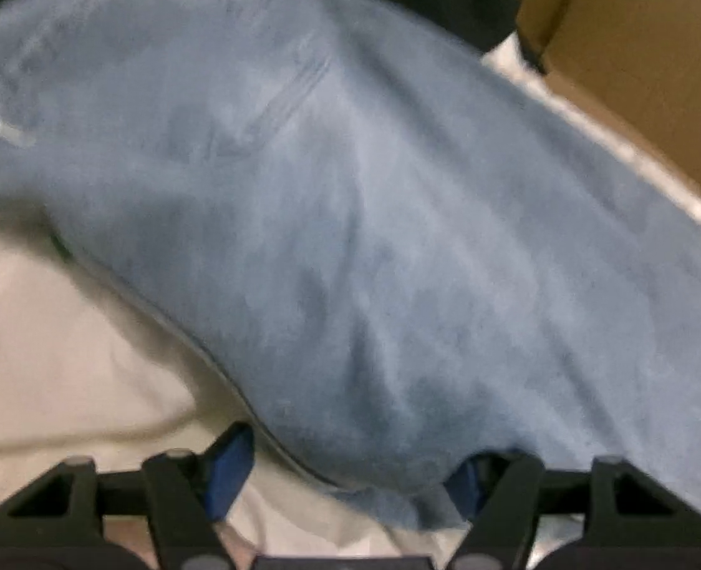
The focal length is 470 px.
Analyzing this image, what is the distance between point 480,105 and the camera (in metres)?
0.293

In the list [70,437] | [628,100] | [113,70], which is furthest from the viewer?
[628,100]

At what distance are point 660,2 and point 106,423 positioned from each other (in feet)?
2.297

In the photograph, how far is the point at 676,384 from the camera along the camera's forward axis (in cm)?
21.8

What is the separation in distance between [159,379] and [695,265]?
337 mm

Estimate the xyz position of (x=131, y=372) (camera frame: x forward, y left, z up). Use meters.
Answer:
(0.163, 0.084, -0.033)

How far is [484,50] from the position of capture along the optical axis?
0.345 m

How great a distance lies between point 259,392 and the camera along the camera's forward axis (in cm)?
15.7

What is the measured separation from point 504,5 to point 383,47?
139mm

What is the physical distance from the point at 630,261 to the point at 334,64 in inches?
8.66

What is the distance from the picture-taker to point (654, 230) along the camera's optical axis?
0.271m

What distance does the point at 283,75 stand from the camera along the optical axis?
0.255 meters

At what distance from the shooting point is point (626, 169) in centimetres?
30.4

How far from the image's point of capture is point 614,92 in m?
0.522

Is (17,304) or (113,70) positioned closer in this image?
(17,304)

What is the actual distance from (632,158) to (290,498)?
43.7cm

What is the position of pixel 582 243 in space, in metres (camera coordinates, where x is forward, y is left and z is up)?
(0.238, -0.130, 0.025)

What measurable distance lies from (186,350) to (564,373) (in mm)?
171

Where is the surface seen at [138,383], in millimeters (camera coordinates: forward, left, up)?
(161, 81, -37)

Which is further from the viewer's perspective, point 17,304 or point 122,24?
point 122,24

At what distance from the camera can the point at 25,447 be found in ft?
0.450

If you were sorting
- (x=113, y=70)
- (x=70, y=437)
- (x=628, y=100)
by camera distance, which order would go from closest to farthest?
(x=70, y=437) → (x=113, y=70) → (x=628, y=100)
